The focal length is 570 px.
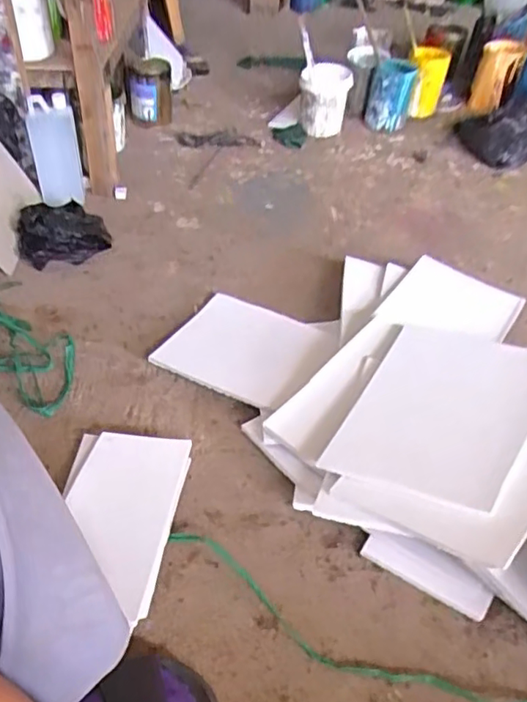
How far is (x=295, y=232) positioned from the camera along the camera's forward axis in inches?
50.23

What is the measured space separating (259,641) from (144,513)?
220 mm

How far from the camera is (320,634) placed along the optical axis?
2.179 ft

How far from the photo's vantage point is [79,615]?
44.4 cm

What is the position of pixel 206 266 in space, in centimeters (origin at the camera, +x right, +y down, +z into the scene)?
(-12.2, -16.0, 118.8)

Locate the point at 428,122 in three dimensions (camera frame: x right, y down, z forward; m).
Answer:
(0.394, -0.547, 1.628)

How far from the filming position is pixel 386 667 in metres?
0.644

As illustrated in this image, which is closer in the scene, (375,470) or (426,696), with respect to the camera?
(426,696)

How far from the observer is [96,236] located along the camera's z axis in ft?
3.850

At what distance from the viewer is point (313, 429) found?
0.835 metres

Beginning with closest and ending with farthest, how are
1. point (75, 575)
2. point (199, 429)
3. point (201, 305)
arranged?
point (75, 575)
point (199, 429)
point (201, 305)

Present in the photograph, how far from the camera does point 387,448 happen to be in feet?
2.552

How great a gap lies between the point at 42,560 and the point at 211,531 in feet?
1.274

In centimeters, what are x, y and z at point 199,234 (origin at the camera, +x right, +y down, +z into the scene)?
(-14.4, -23.8, 126.9)

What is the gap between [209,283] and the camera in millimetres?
1152

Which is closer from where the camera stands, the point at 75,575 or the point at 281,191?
the point at 75,575

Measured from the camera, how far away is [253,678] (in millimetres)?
619

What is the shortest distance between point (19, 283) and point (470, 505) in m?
0.893

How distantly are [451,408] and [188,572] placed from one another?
0.419 m

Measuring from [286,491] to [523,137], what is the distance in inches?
41.67

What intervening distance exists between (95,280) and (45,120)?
341 mm

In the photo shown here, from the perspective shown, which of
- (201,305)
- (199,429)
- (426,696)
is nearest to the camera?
(426,696)
